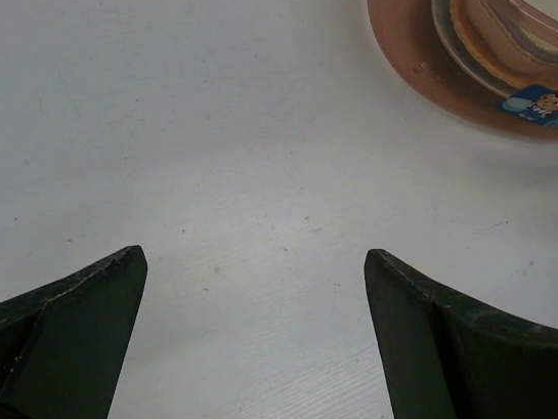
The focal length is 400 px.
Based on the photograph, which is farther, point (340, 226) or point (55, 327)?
point (340, 226)

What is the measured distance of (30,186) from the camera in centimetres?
33.8

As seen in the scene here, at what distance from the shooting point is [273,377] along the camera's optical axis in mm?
336

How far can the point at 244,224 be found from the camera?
0.370 metres

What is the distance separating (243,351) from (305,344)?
0.181 ft

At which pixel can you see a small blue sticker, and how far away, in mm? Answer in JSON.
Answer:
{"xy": [552, 106], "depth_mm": 392}

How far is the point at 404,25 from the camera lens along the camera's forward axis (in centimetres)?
48.9

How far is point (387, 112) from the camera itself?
0.444 metres

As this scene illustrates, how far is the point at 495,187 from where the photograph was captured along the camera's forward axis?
445 mm

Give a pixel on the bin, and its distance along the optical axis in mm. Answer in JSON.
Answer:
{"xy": [409, 39], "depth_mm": 484}

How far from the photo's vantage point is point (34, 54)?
0.375 m

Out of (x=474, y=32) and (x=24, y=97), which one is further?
(x=474, y=32)

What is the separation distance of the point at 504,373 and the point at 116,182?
348 mm

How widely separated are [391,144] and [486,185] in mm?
116

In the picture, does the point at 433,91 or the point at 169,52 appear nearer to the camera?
the point at 169,52

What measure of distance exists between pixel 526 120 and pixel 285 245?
11.29 inches

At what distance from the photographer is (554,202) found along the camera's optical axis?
458mm

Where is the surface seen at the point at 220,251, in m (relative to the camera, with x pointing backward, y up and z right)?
(-0.358, -0.037, -0.052)

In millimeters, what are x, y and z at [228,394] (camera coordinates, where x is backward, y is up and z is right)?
(-324, -151, -41)
